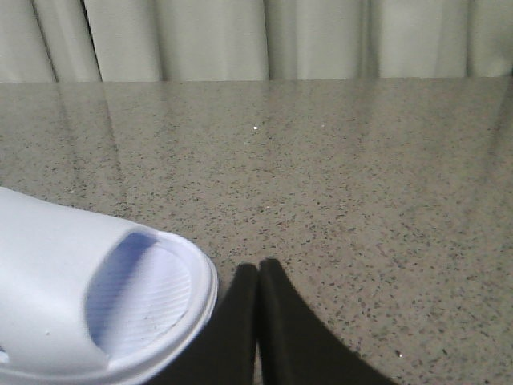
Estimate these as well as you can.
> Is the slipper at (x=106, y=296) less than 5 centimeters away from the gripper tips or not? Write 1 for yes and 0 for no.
0
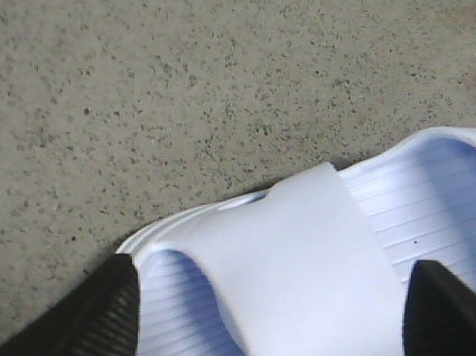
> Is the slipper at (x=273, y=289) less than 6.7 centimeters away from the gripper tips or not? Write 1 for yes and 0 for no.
0
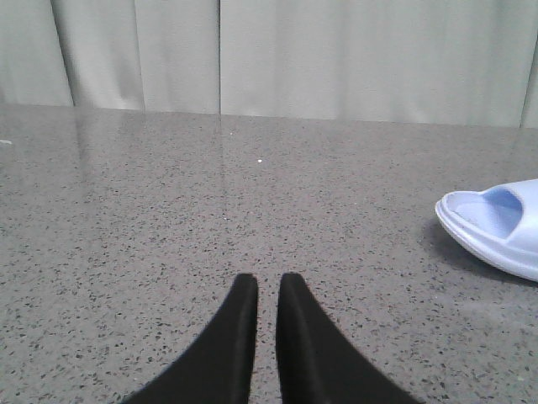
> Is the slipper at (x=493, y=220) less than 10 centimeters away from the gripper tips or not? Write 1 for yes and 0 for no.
0
